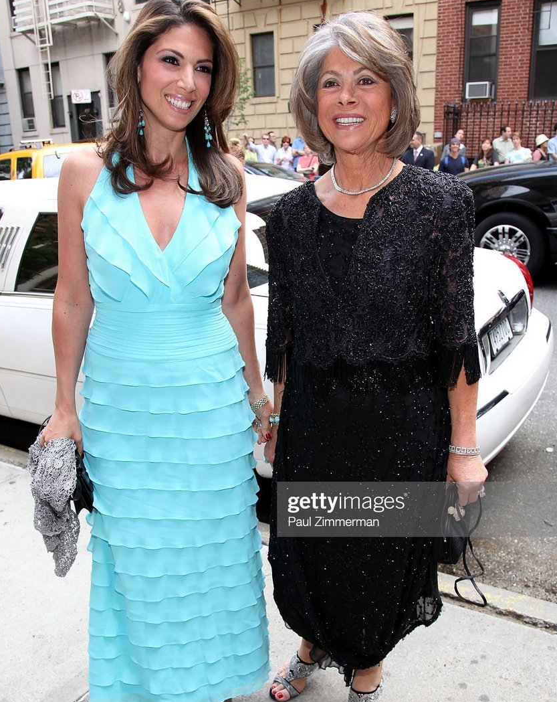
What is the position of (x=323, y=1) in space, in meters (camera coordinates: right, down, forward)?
(1.17, -8.94, 18.50)

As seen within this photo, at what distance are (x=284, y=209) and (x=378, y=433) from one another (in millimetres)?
678

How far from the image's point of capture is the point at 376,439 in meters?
1.96

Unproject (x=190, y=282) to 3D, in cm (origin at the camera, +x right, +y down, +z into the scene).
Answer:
(-25, -19, 201)

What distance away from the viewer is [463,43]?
16.5 m

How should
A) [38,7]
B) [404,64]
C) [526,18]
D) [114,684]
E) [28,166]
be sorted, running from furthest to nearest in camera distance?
1. [38,7]
2. [526,18]
3. [28,166]
4. [114,684]
5. [404,64]

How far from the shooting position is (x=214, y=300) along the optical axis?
2.10 m

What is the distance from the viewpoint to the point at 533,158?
14.0 meters

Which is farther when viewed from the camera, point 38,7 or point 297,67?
point 38,7

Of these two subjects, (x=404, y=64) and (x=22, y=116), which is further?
(x=22, y=116)

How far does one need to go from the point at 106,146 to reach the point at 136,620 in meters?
1.38

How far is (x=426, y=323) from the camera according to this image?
6.18 ft

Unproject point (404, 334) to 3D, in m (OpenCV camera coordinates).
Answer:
(0.33, -0.04, 1.86)

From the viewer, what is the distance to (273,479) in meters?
2.17

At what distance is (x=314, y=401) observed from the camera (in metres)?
2.00

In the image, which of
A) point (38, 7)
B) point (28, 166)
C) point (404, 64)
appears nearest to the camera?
point (404, 64)

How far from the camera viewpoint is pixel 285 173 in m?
12.4

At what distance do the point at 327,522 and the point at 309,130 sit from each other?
1.12 metres

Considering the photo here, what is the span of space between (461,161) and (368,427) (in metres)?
12.2

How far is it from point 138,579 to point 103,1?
24.6 m

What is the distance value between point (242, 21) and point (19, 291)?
18.3m

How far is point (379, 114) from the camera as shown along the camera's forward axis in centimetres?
184
